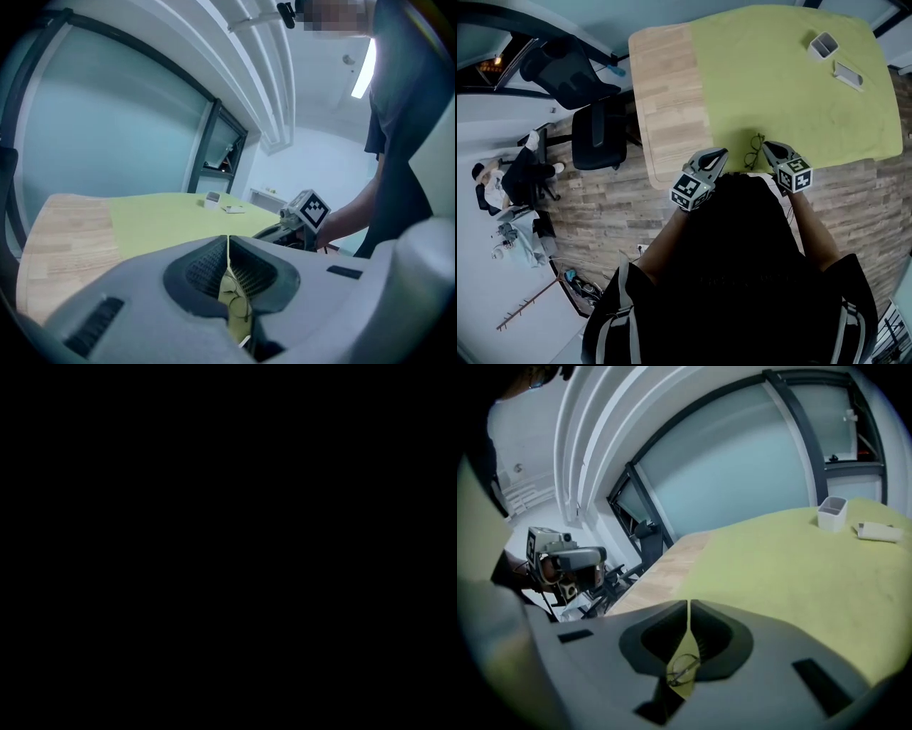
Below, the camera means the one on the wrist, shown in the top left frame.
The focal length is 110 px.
Q: Estimate the camera's range to pixel (283,94). (in centimeters) Return JSON.
A: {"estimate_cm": 207}
Q: I need to know which is nearer the camera, pixel (255,185) or pixel (253,166). Return JSON.
A: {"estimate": "pixel (253,166)"}
Q: How far into the scene is pixel (217,130), counting from the camera (centimeters)? Return JSON.
A: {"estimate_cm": 151}
Q: Let me know the depth of pixel (317,153). (in centimeters) Return JSON.
A: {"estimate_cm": 210}
Q: is pixel (304,133) further away than 350 centimeters from cam
Return JSON.
A: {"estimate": false}
